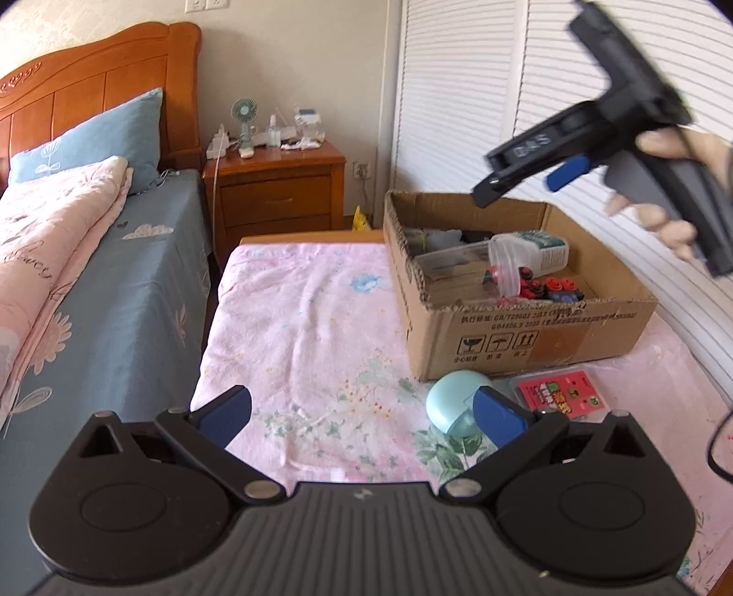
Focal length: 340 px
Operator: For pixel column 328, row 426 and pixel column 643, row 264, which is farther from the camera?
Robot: Pixel column 643, row 264.
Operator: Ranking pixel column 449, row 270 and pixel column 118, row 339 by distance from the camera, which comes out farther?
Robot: Pixel column 118, row 339.
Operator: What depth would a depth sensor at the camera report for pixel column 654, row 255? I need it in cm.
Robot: 43.6 cm.
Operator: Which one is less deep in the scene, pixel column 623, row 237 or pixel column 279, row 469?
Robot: Pixel column 279, row 469.
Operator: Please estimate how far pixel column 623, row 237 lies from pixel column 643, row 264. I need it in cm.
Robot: 6.6 cm.
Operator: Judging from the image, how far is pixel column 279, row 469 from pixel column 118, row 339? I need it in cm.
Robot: 36.1 cm.
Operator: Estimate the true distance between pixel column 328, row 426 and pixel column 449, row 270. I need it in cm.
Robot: 16.8 cm.
